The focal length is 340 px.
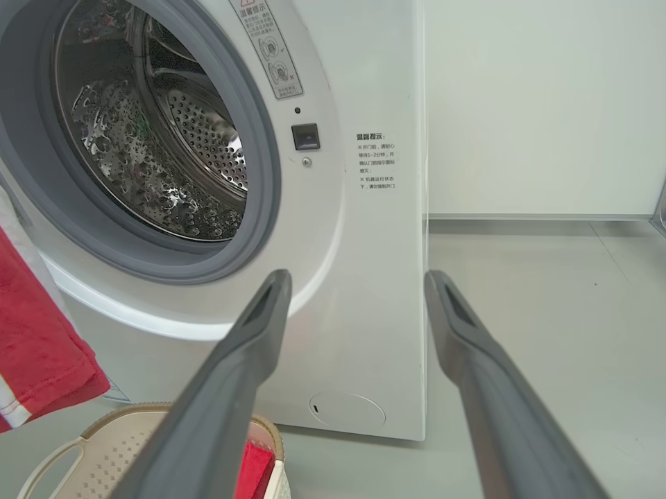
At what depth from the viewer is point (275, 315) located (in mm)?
94

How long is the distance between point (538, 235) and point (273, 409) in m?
0.887

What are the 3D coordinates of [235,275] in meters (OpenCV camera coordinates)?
(-0.118, 0.032, 0.411)

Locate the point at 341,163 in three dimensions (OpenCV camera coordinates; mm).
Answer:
(7, -73, 297)

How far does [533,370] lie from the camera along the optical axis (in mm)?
594

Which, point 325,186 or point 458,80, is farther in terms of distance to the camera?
point 458,80

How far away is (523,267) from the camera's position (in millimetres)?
867

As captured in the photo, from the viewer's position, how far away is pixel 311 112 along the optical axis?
294 millimetres

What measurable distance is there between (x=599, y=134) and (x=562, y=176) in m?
0.118

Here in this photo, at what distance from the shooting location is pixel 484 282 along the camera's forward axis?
32.97 inches

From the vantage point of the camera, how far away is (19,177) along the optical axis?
1.308 feet

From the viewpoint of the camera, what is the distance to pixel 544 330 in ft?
2.204

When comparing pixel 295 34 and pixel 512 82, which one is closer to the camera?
pixel 295 34

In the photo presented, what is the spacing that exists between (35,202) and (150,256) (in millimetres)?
144

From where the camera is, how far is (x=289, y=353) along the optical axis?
43.6 cm

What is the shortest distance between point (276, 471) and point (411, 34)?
16.97 inches

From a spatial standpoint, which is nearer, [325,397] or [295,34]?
[295,34]

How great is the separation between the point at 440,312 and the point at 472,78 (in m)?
0.872

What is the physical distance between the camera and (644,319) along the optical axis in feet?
2.131

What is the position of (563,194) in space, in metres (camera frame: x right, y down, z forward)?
(0.606, -0.146, 0.872)

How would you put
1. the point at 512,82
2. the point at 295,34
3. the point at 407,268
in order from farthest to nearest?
the point at 512,82 → the point at 407,268 → the point at 295,34

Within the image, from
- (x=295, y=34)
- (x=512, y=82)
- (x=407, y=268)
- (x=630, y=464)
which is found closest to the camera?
(x=295, y=34)

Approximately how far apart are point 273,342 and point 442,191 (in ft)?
3.103
